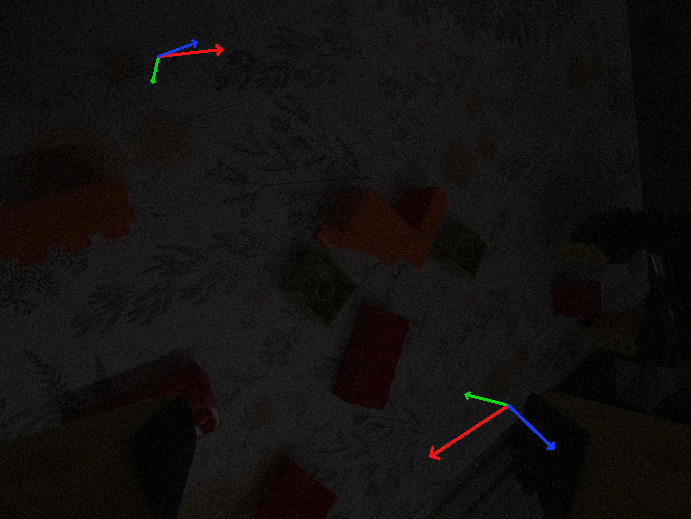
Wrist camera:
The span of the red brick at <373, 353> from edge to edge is 36mm.
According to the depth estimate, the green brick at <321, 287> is 249mm from the camera.
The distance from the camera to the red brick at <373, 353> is 273mm.
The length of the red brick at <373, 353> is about 63mm.
